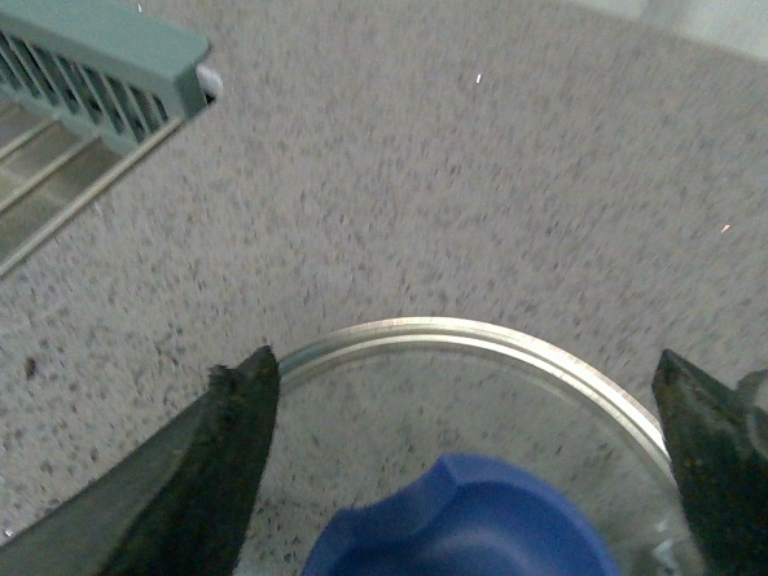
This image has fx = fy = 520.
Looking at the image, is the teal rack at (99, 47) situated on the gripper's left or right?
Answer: left
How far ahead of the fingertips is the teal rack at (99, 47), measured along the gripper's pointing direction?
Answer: 20.8 cm
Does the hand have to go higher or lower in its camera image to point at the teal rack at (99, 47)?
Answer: up
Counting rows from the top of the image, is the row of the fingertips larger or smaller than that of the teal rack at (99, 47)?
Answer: larger
